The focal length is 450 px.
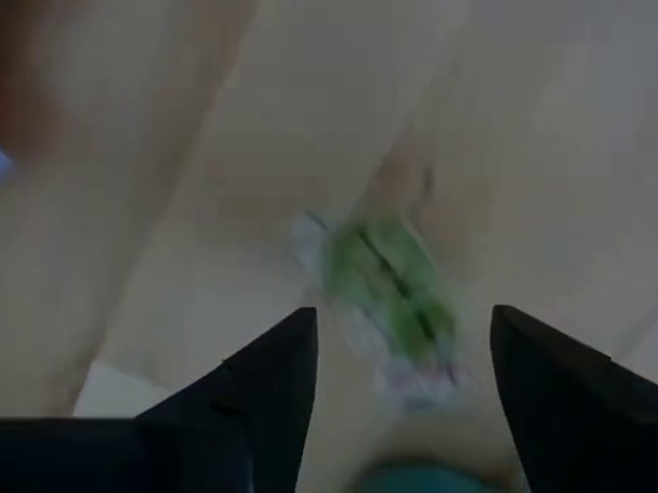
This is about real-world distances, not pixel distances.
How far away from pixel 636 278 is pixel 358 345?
0.253ft

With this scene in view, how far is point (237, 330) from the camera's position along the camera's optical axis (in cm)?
12.6

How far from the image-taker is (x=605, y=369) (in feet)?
0.227

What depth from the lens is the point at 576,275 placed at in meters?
0.115

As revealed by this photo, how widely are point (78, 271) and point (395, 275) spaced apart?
0.084 meters

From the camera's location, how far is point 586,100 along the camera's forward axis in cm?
9.9

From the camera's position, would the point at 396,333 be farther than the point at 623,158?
Yes

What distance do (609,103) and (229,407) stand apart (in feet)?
0.335

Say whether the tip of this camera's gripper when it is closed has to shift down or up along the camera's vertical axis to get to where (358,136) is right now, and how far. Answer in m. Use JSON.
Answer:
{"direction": "up", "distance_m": 0.045}

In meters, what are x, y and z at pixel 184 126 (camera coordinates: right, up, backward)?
(-0.034, 0.028, -0.106)

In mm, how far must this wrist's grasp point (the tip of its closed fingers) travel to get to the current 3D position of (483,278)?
28

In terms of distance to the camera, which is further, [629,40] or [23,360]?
[23,360]

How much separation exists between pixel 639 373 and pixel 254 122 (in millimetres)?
129

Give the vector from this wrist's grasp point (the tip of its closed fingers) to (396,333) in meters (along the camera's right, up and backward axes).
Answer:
(0.003, -0.005, -0.015)

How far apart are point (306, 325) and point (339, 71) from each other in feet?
0.185

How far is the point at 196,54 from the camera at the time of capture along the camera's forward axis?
10.0 centimetres

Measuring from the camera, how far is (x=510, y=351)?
0.289 ft

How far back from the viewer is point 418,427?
13.6cm

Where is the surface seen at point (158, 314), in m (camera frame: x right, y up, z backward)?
(-0.047, -0.019, -0.126)

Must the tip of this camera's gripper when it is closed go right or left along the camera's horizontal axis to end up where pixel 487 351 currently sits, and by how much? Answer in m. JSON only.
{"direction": "right", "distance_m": 0.029}

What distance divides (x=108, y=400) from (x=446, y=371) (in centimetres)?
10.2

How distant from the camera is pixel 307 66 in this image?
10.0 cm

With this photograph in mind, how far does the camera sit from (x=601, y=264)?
0.372 feet

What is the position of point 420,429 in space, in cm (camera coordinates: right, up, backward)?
(2.8, -5.7, -13.7)
